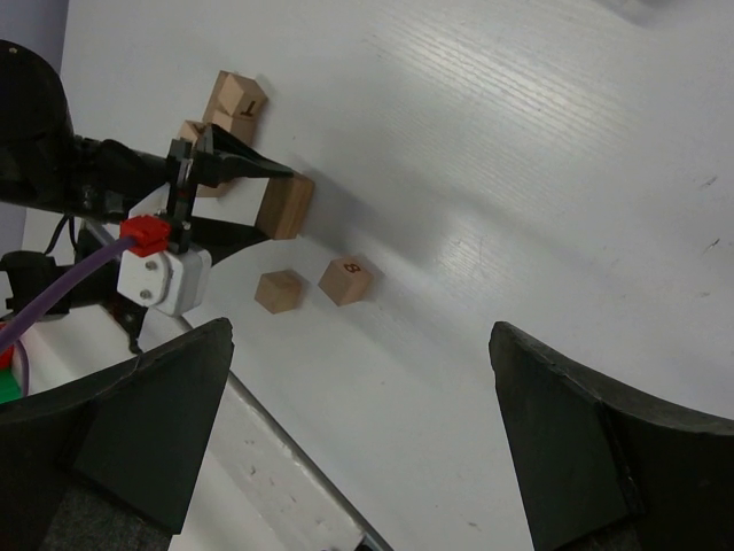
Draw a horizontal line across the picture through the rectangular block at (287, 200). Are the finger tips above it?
no
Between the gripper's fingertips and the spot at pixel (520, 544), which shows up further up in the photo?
the gripper's fingertips
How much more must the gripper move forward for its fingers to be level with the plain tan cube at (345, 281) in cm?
15.8
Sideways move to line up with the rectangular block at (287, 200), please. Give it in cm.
left 7.6
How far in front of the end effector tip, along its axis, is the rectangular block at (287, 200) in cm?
22.7
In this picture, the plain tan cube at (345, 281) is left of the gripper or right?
left
